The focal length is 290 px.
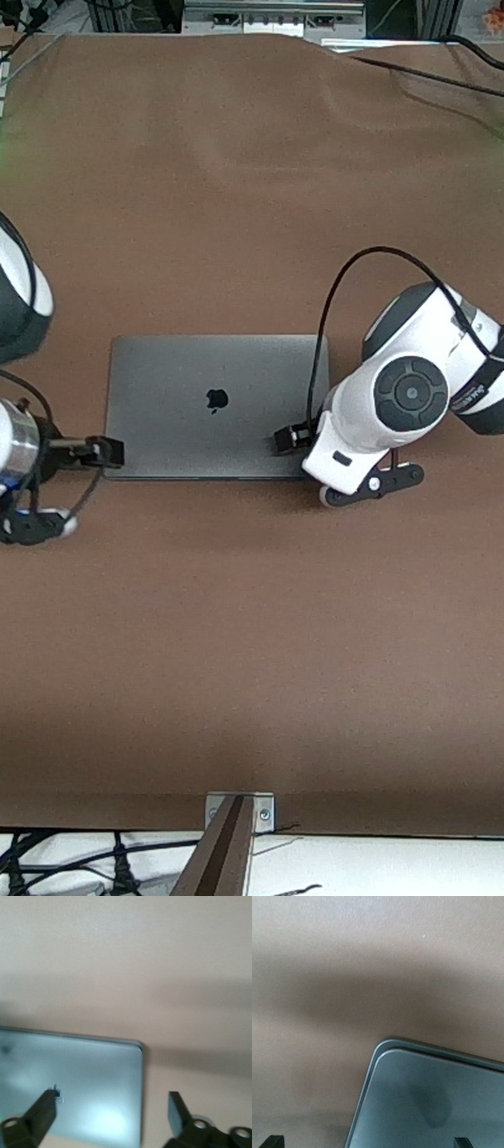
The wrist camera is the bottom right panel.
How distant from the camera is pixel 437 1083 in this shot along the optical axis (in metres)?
0.151

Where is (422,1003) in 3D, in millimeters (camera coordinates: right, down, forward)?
(22, -9, 142)

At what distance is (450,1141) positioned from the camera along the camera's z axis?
16.3cm

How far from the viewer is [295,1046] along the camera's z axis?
145 millimetres

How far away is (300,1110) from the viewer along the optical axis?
15.7 cm

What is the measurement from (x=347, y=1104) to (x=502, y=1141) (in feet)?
0.314

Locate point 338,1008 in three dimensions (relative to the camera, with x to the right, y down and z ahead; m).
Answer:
(-0.019, -0.006, 0.140)

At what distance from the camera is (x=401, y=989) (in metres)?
0.139

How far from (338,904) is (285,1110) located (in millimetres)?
109

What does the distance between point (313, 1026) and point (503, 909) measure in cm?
10.4

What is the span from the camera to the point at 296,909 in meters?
0.125

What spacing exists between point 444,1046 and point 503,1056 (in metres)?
0.035

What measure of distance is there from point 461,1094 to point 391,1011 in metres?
0.061

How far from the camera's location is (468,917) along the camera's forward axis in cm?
13.0

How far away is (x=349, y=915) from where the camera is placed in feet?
0.418

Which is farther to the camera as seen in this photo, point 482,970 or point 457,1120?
point 457,1120

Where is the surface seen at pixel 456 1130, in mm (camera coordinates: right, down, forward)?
(45, 62, 161)

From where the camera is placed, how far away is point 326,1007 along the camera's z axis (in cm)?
14.0

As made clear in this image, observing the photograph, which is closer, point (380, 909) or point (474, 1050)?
point (380, 909)

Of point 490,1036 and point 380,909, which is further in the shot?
point 490,1036

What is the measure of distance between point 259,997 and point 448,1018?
0.092 m
